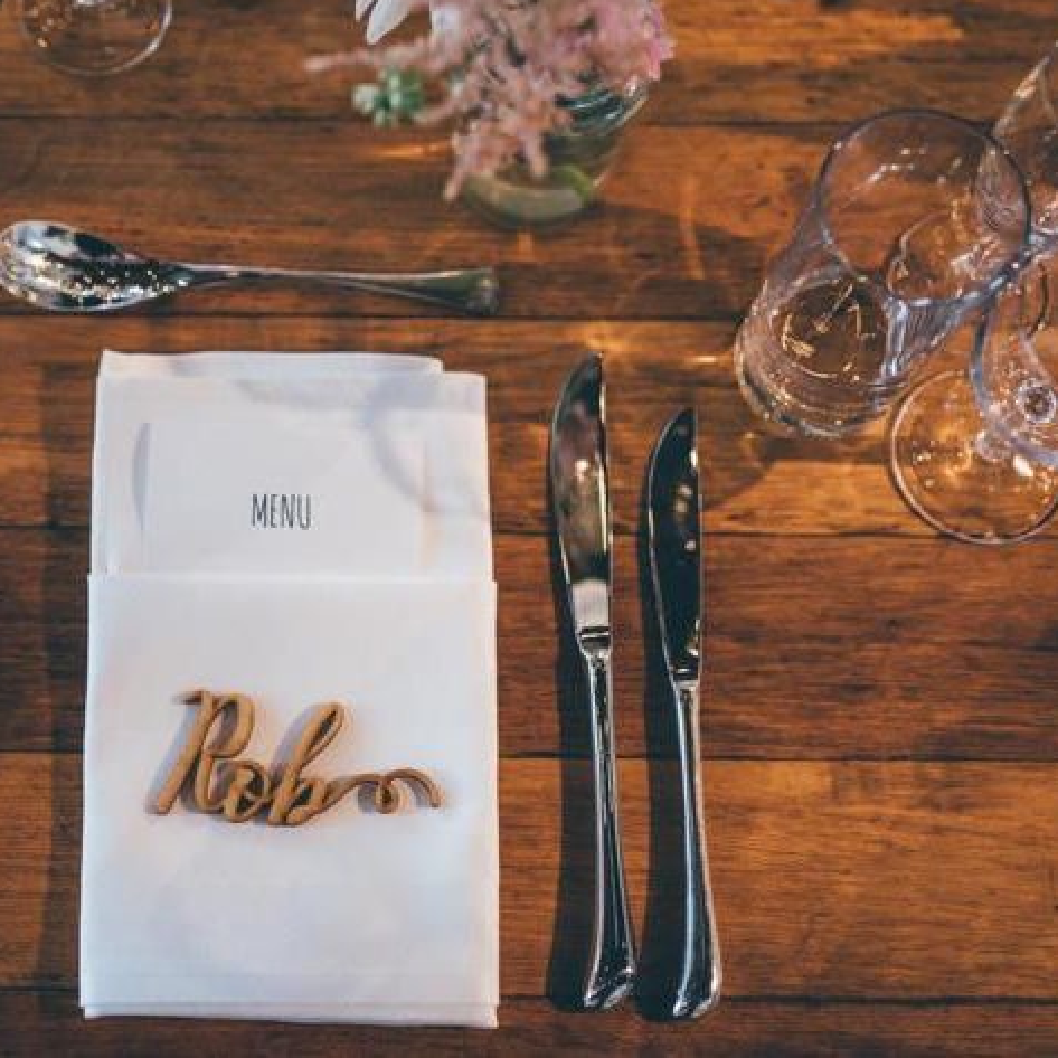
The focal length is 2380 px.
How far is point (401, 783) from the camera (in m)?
0.848
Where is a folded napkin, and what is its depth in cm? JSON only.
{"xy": [289, 622], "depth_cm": 86.4}
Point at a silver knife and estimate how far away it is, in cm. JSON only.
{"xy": [596, 649], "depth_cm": 86.6}
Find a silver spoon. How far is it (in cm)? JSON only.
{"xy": [148, 280], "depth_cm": 91.6}
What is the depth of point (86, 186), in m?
0.940
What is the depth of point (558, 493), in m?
0.890
